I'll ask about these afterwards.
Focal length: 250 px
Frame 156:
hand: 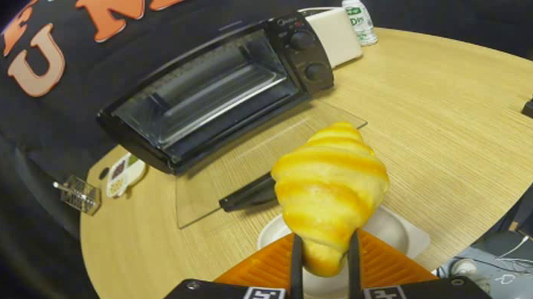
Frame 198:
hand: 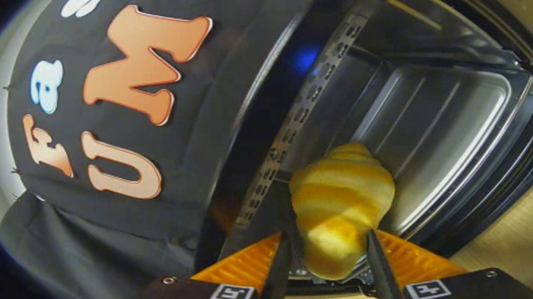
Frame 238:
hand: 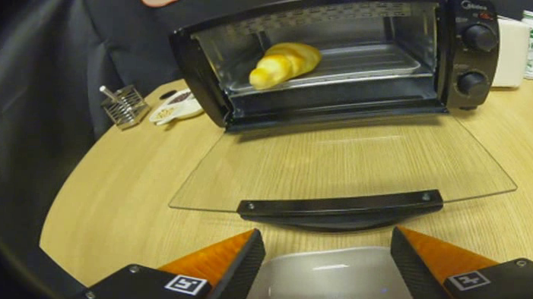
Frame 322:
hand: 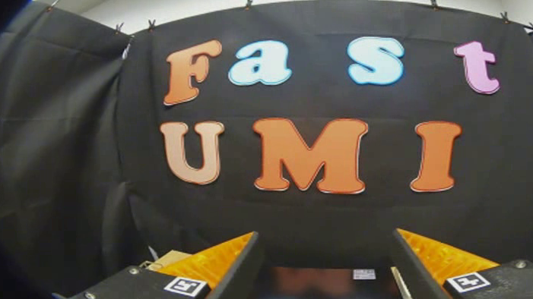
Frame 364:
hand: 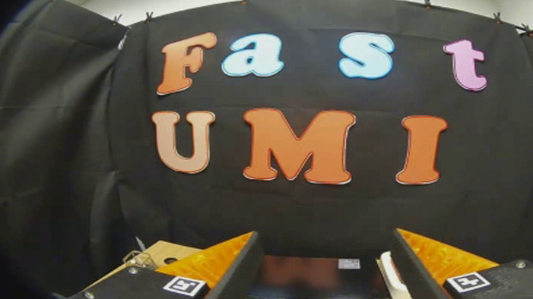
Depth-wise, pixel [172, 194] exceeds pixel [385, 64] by twenty-eight centimetres.
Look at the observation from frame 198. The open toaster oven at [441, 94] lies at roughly fifteen centimetres from the camera.
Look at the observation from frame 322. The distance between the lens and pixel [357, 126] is seventy-eight centimetres.
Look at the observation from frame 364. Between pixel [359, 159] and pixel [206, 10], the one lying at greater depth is pixel [206, 10].
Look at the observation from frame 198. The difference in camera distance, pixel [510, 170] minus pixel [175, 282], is two centimetres.
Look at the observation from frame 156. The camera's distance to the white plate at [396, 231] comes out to twenty centimetres.
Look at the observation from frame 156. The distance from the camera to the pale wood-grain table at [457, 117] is twenty-five centimetres.
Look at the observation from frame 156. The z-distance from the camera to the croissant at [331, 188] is twelve centimetres.
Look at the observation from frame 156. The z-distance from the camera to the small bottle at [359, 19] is forty-nine centimetres.
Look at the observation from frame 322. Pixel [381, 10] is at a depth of seventy-three centimetres.
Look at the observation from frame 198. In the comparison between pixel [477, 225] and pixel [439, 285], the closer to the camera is pixel [439, 285].
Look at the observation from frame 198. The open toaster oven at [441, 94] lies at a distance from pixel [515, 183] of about ten centimetres.
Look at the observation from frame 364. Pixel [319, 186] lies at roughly eighty-five centimetres from the camera.
